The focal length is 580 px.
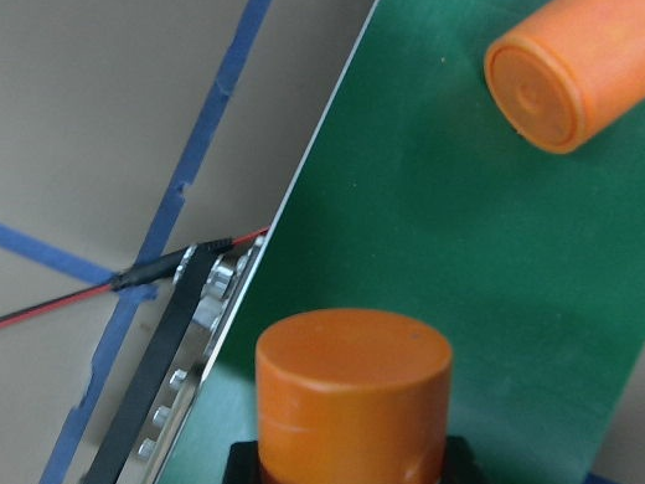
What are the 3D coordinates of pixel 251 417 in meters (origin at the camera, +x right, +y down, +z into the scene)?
(-0.026, 0.065, 0.208)

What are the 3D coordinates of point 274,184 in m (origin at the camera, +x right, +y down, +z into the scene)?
(-0.023, -0.028, 0.282)

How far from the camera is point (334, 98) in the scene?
0.688 ft

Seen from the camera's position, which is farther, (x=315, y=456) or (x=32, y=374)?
(x=32, y=374)

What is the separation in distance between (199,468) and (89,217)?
5.22 inches

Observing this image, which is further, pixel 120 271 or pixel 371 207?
pixel 120 271

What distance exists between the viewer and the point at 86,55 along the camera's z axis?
27.1 cm

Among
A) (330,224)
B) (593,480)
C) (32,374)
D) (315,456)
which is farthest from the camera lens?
(593,480)

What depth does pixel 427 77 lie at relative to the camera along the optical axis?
8.42 inches

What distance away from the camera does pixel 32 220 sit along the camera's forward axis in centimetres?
26.8

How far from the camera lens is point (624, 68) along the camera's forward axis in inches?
7.26

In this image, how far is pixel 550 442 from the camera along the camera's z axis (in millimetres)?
219

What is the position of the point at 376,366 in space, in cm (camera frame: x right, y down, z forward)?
(1.3, 2.9, 13.5)

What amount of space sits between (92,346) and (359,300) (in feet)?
0.464

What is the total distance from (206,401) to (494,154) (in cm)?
14.0

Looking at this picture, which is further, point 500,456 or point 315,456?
point 500,456

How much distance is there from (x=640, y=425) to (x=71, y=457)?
0.292 m

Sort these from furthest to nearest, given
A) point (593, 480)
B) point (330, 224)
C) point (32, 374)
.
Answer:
point (593, 480)
point (32, 374)
point (330, 224)

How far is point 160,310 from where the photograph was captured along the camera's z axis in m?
0.275

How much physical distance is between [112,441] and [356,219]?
125 millimetres

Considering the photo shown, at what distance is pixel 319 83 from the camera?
0.284 m

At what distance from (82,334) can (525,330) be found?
0.199 m

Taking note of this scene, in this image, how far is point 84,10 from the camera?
0.270m
